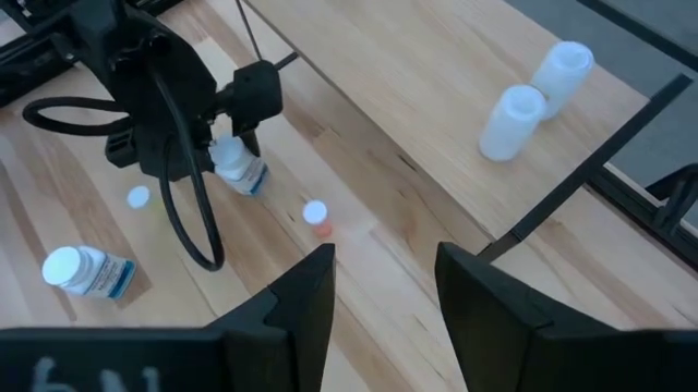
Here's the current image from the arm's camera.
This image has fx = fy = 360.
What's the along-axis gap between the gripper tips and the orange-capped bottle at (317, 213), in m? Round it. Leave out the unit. 0.26
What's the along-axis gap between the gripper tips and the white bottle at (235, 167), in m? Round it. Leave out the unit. 0.28
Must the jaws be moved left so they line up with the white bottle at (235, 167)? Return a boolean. true
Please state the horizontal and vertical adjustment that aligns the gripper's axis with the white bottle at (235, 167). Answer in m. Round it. left: 0.14 and down: 0.05
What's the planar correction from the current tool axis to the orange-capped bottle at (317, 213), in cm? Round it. left: 5 and down: 10
